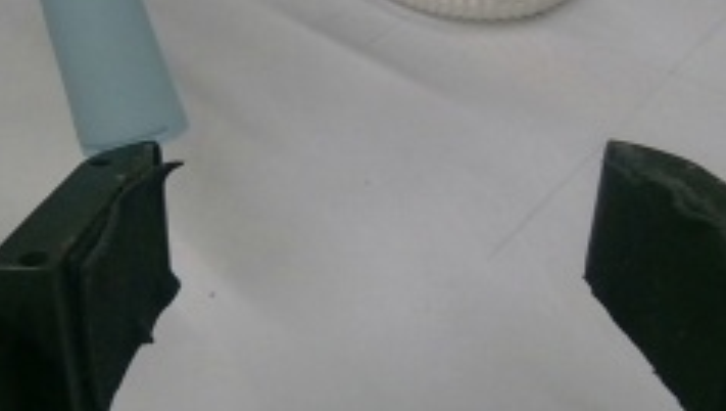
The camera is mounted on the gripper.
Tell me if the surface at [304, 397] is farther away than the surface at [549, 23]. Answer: No.
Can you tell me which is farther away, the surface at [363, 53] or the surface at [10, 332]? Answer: The surface at [363, 53].
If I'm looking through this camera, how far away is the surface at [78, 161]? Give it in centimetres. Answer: 26.7 cm.
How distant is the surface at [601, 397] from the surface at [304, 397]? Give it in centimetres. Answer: 8.3 cm.
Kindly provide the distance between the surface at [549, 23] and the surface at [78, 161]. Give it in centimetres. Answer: 22.5 cm.
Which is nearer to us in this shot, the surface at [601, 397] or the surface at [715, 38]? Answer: The surface at [601, 397].
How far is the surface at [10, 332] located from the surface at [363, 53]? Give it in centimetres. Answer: 25.9 cm.
